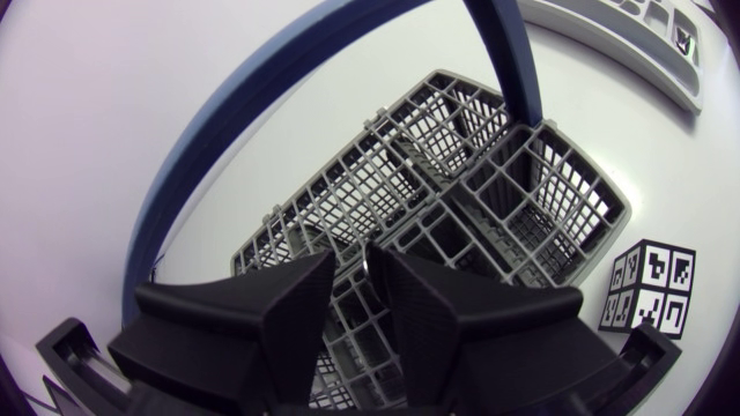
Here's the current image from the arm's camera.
### Which one is less deep in the scene, the point at 400,156 or the point at 235,172?
The point at 400,156

### What's the as-the-crow-flies distance from the point at 266,236 to the point at 235,172?
Approx. 0.401 m

### Is the point at 266,236 farther from the camera than the point at 354,90? Return a boolean.
False

### What depth would a depth sensor at the camera report for the point at 308,171?
Approx. 0.381 m

### The point at 458,35 is it farther from camera than the point at 453,173? Return a boolean.
True

### I'd like to know the distance between the point at 354,90 and the point at 308,171.
Approx. 0.157 m

